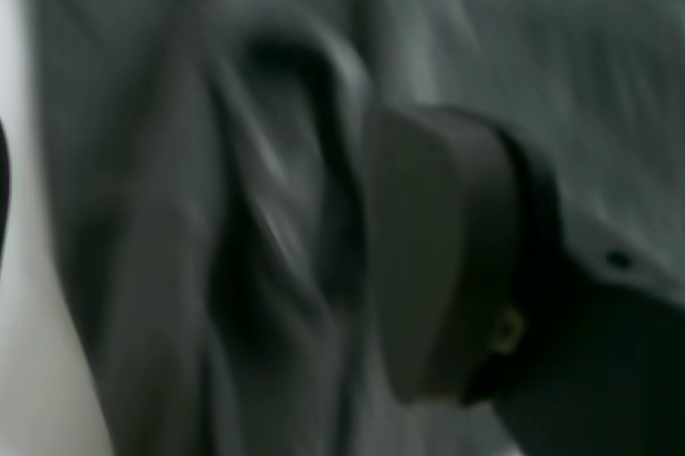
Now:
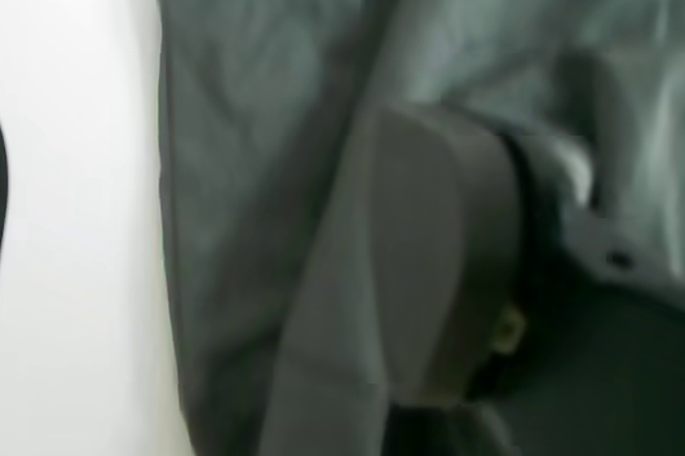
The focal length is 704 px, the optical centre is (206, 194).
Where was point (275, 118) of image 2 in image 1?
[122, 27]
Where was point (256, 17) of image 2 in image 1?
out of view
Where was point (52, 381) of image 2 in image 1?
out of view
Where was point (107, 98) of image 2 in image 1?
out of view
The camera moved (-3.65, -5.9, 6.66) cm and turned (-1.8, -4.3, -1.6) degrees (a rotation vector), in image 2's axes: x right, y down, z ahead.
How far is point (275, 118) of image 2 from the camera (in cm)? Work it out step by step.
In image 1: (122, 27)
Lens distortion: small
Without the rotation = (122, 27) rotated by (1.8, 4.3, 1.6) degrees = (180, 3)
Shift in y = 3 - 118 = -115 px
Pixels from centre = 3 - 194 = -191 px
Depth = (focal length * move down - pixels from centre * move ahead) / shift = (704 * (-5.9) - (-191) * 6.66) / (-115) = (-4153.6 - (-1272.06)) / (-115) = -2881.54 / (-115) = 25.1 cm
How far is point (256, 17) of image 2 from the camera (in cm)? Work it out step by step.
In image 1: out of view, so can't triangulate
Depth: about 25.8 cm
